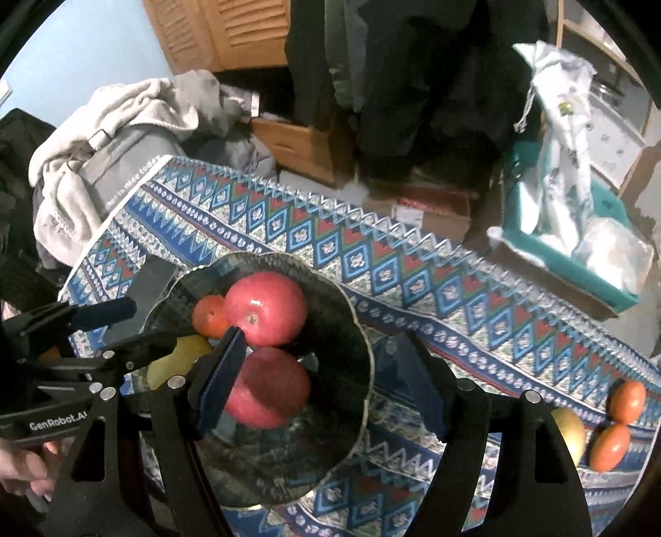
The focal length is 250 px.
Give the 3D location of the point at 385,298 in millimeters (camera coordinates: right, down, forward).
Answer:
(65, 31, 247)

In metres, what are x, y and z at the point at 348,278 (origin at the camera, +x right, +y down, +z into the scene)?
(0.031, 0.011, 0.267)

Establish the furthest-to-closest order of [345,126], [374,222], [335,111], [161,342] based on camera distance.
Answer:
[345,126]
[335,111]
[374,222]
[161,342]

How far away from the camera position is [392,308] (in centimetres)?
23.9

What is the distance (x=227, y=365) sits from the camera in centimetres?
8.9

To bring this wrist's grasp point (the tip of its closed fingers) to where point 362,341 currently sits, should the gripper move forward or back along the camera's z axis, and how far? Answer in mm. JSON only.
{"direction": "forward", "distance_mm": 55}

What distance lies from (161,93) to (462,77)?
0.61 m

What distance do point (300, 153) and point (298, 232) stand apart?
1.824 feet

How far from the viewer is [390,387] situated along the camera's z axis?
0.19 m

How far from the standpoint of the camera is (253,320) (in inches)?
8.08

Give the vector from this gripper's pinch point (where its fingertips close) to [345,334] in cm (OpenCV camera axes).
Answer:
(2.1, 2.0, 7.8)

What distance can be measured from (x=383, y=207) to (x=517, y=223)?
35.2cm

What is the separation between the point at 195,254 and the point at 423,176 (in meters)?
0.63

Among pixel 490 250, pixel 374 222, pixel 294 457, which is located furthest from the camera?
pixel 490 250

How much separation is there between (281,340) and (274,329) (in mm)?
13

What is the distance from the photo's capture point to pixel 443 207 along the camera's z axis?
1.912 ft

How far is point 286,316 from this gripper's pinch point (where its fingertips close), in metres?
0.09

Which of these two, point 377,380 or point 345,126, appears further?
point 345,126

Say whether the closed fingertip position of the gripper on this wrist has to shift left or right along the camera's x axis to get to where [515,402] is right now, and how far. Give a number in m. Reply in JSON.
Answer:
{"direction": "right", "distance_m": 0.067}

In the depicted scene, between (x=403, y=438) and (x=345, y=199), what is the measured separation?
0.73m

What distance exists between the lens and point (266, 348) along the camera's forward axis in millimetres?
204

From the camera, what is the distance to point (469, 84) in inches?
11.96

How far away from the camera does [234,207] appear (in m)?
0.33

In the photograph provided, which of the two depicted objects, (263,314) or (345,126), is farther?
(345,126)

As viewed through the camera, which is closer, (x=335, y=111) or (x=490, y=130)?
(x=490, y=130)

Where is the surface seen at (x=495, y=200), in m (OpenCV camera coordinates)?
(0.327, -0.125, 0.383)

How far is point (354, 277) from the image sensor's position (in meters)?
0.27
